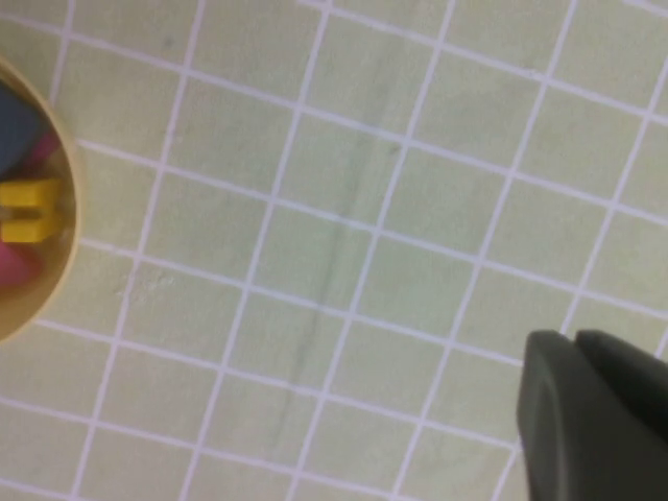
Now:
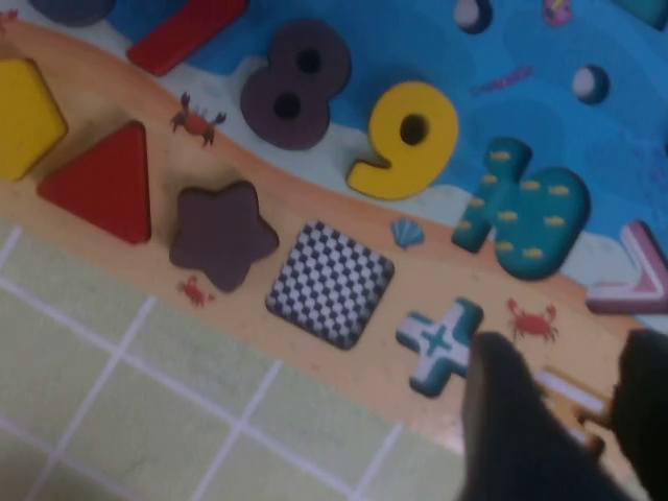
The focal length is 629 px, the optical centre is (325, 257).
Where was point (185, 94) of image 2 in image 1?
out of view
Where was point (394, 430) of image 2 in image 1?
out of view
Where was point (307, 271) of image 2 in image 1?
out of view
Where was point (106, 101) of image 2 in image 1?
out of view
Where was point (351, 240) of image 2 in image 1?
out of view
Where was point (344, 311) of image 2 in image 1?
out of view
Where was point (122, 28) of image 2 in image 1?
out of view
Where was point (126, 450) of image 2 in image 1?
out of view
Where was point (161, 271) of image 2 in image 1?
out of view
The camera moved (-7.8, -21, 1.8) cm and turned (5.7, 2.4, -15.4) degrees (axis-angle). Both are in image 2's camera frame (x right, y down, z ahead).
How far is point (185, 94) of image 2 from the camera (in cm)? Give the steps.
In image 1: out of view, so can't triangulate
Depth by eye ≈ 20.2 cm
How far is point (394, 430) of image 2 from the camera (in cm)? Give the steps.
In image 1: out of view, so can't triangulate
Depth by eye ≈ 21.9 cm
